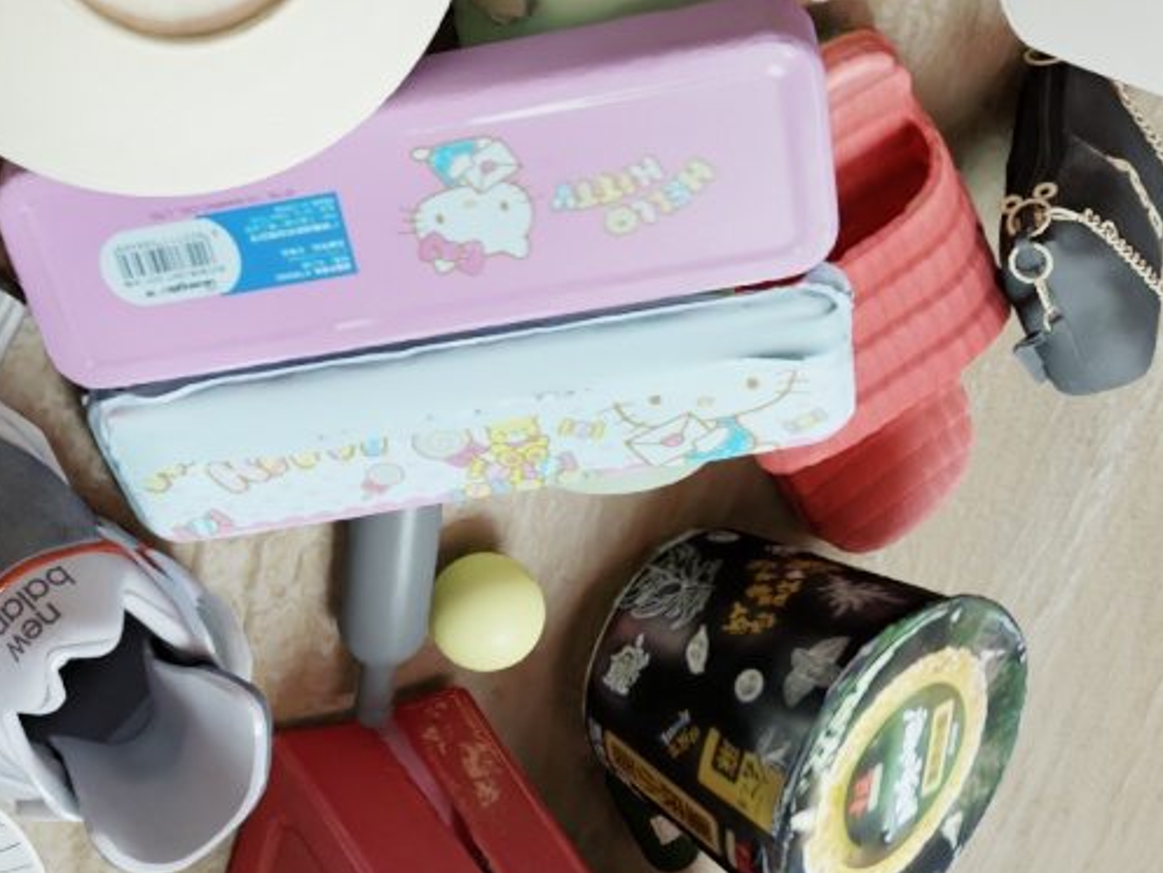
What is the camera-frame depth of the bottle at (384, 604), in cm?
70.5
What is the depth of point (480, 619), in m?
0.71
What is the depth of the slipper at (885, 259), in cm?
72.8
